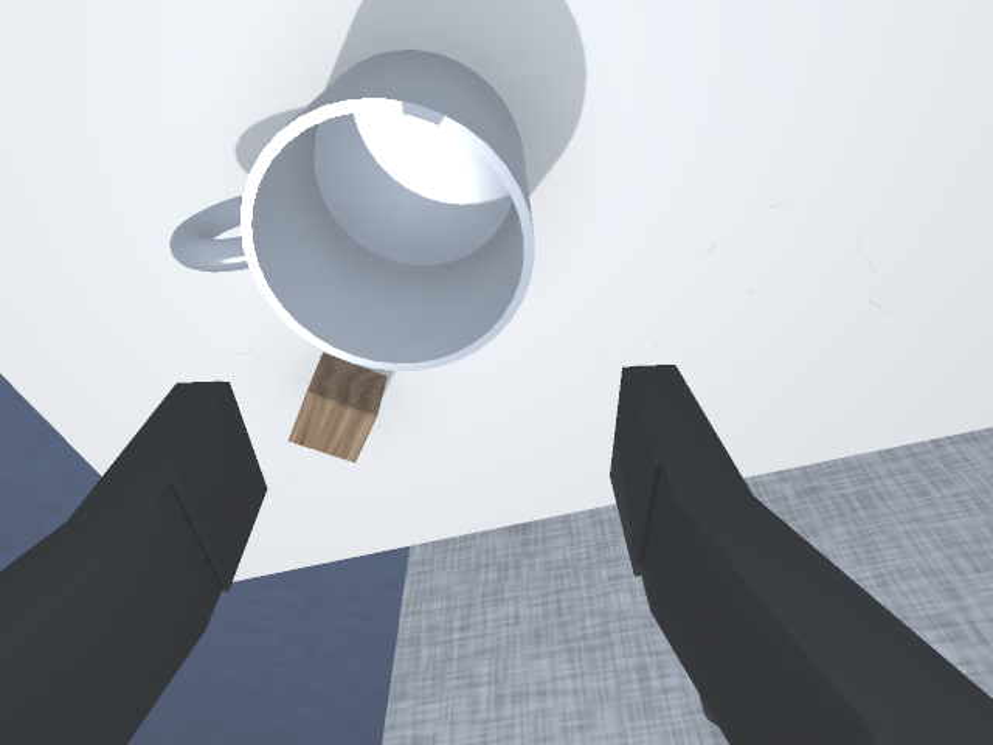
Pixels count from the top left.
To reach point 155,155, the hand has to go left.
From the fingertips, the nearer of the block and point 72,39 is the block.
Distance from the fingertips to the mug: 0.165 m.
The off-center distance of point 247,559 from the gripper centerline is 0.141 m to the left.
